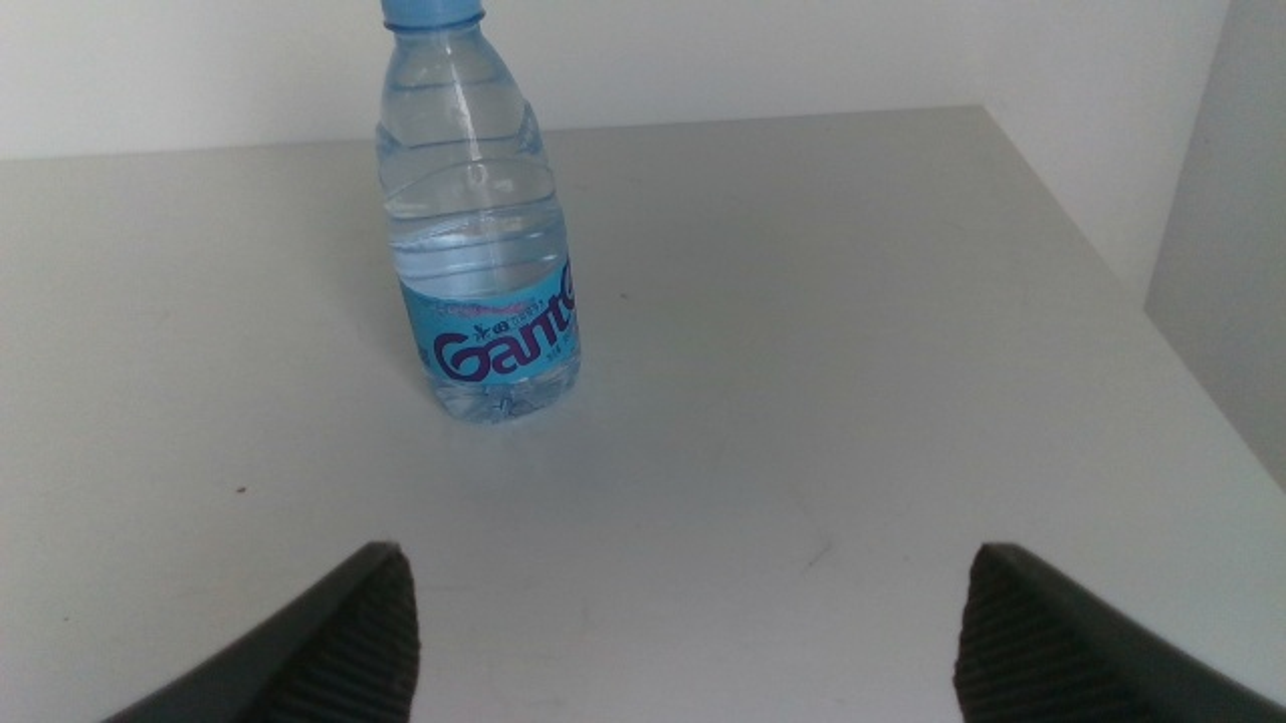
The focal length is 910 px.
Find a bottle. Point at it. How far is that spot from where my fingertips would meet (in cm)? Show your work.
Where the fingertips would meet: at (686, 610), depth ≈ 11.9 cm
Bottle: at (467, 179), depth ≈ 31.5 cm
Ahead = object depth - fingertip depth = 31.5 - 11.9 = 19.6 cm
Right of the fingertips ≈ -6.4 cm
Down from the fingertips ≈ -9.6 cm
Distance = sqrt(ahead^2 + right^2 + down^2) = sqrt(19.6^2 + (-6.4)^2 + (-9.6)^2) = 22.7 cm
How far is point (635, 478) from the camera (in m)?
0.335
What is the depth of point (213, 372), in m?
0.411
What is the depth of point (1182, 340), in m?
0.678
